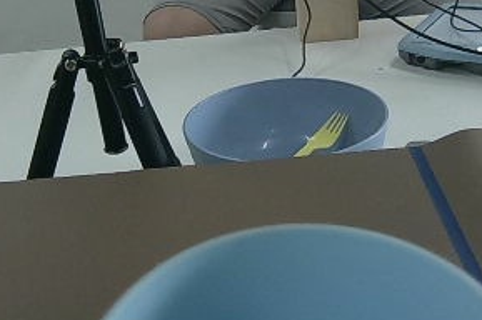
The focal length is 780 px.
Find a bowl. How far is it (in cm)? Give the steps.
Position in the image: (264, 120)
Edge pixels: (183, 127), (386, 108)
Size in the image = sqrt((386 - 183)**2 + (127 - 108)**2) = 204 px
Real size ~ 19.5 cm
Depth = focal length * real size / size in the image = 780 * 19.5 / 204 = 74.6 cm
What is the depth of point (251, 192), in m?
0.599
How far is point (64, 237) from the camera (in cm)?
56.4
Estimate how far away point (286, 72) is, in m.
1.102
